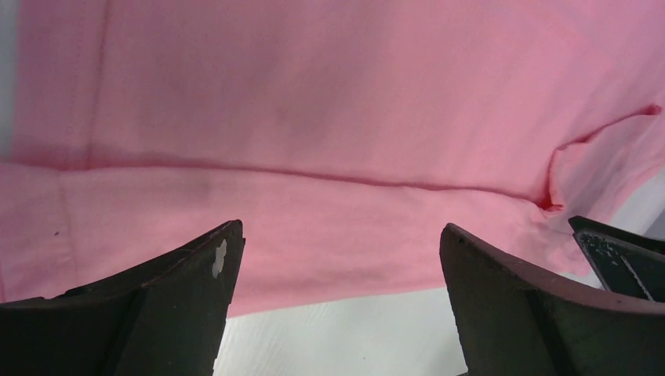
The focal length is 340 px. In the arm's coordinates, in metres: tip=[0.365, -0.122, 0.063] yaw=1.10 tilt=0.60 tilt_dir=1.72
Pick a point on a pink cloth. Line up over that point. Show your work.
Pink cloth: at (352, 123)
Where the gripper would land: (295, 184)
Gap right in the image ≈ 0.035 m
Gap up in the image ≈ 0.029 m
Image right, in the arm's axes = (cos(yaw), sin(yaw)) = (cos(1.10), sin(1.10)) = (0.454, 0.891)
Image up, in the arm's axes = (-sin(yaw), cos(yaw)) = (-0.891, 0.454)
Move = gap right · image right + gap up · image up = 0.035 · (0.454, 0.891) + 0.029 · (-0.891, 0.454) = (-0.010, 0.044) m
New position = tip + move = (0.365, -0.122) + (-0.010, 0.044) = (0.355, -0.078) m
Distance to move = √((-0.010)² + 0.044²) = 0.045 m
Lined up already (within 0.02 m)? 0.045 ≥ 0.02, so no
